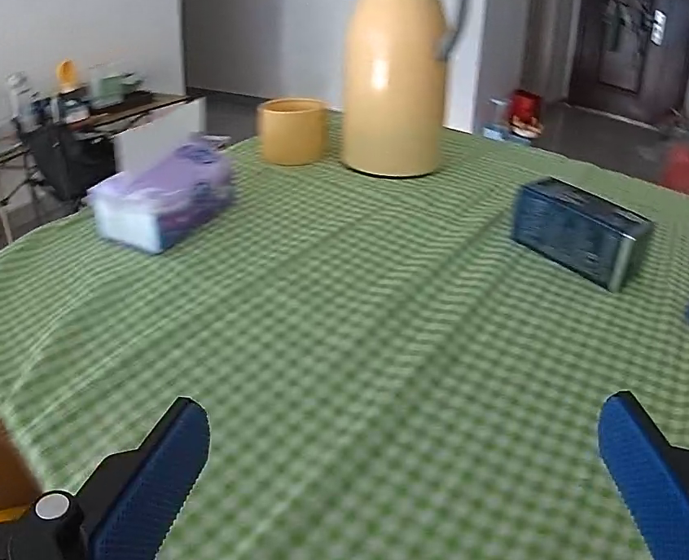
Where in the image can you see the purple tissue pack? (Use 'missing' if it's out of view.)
x=164, y=200

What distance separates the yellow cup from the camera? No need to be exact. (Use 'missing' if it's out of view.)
650 mm

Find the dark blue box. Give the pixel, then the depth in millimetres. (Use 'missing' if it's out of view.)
x=579, y=232, 424 mm

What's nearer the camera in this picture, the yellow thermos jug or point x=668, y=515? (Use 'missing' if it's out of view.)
point x=668, y=515

